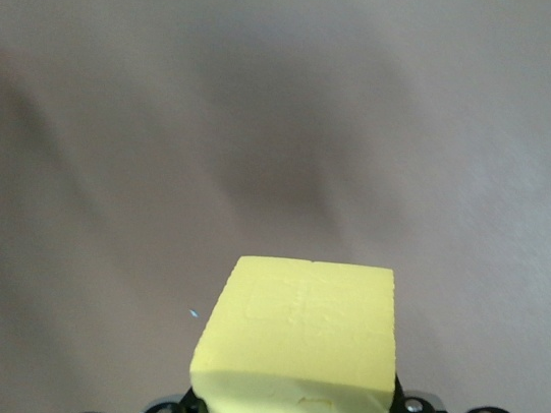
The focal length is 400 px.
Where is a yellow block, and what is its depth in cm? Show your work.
Location: (292, 367)
Opposite edges: (191, 361), (394, 361)
Apparent size = 394 - 191 = 203 px
Actual size ≈ 6.0 cm
Depth = focal length · actual size / apparent size = 400 · 6.0 / 203 = 11.8 cm
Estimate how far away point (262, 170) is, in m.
0.30
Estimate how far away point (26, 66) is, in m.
0.32
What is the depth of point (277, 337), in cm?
12.3
